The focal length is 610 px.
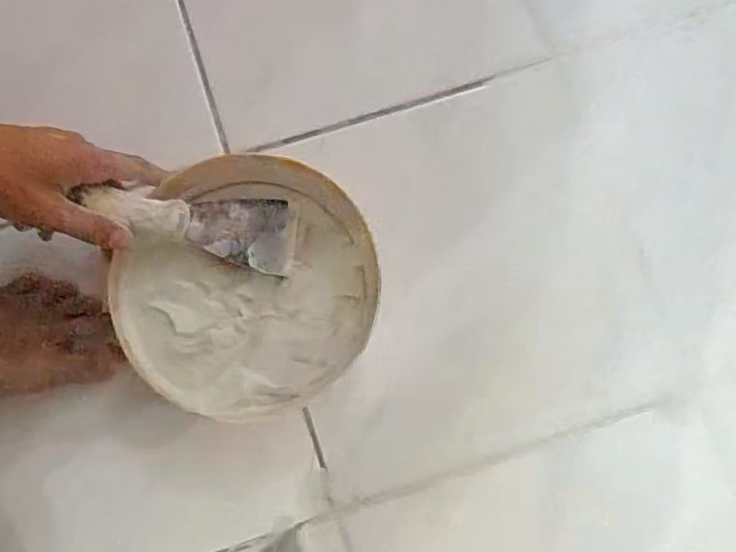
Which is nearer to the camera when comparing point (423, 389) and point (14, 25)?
point (423, 389)

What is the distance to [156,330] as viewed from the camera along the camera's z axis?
1.516 feet

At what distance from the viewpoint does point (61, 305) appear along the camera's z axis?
47.1 cm

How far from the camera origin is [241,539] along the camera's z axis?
461 mm

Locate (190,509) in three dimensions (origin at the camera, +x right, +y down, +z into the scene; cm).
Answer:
(-13.7, 18.1, 46.6)

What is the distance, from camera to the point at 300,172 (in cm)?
47.1

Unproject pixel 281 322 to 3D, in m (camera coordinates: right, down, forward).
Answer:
(-0.070, 0.037, 0.490)

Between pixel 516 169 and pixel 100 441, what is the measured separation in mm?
410

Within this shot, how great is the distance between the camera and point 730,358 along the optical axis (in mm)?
501

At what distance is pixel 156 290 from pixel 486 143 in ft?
1.00

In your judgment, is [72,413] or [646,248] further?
[646,248]

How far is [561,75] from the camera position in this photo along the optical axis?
54.1 centimetres

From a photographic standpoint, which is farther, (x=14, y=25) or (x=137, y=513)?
(x=14, y=25)

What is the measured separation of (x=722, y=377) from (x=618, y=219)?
147 millimetres

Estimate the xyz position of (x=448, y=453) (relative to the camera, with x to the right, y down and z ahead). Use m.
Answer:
(0.062, 0.138, 0.481)

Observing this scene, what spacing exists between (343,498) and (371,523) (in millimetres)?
28

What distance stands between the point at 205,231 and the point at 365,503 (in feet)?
0.80

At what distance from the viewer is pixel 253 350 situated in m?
0.48

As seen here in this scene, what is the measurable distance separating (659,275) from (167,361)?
401 millimetres

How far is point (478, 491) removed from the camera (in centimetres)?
47.6

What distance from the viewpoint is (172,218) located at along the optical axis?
0.45 metres
